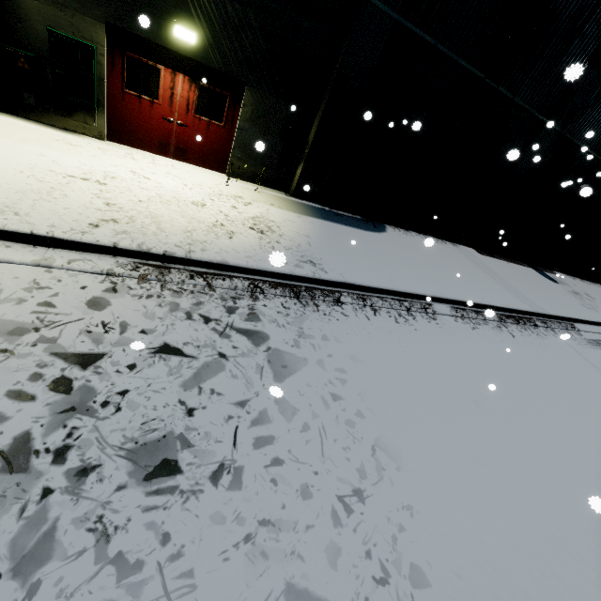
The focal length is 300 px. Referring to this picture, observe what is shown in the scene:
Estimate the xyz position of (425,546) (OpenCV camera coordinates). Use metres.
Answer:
(1.28, 2.52, 3.08)

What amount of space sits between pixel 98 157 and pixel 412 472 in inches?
331

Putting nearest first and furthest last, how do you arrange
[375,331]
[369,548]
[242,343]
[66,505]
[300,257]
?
[66,505], [369,548], [242,343], [375,331], [300,257]

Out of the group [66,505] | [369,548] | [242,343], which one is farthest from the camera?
[242,343]

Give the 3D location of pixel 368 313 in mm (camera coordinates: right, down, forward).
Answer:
(1419, 264, 6262)

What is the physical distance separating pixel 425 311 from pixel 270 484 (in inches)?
220

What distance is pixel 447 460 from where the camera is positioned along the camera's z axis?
4.04 meters

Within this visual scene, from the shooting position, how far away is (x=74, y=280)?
4.05 metres

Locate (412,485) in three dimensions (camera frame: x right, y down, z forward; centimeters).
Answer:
(133, 218, 355)

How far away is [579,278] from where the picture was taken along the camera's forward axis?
710 inches

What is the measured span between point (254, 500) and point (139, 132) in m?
8.61

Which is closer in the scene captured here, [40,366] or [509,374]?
[40,366]

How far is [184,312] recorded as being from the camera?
4.35 meters

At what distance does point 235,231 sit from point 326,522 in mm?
5205

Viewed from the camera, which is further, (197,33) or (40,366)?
(197,33)

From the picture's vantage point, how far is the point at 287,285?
5777 mm

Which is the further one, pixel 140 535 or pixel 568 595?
pixel 568 595

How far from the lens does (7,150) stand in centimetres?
546

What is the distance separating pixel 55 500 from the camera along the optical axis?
2.33 meters

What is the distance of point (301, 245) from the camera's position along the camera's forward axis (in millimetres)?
6977

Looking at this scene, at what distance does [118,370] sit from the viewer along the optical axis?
3.32m

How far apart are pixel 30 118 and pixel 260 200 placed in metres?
5.40

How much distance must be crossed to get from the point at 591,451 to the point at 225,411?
6.55 meters
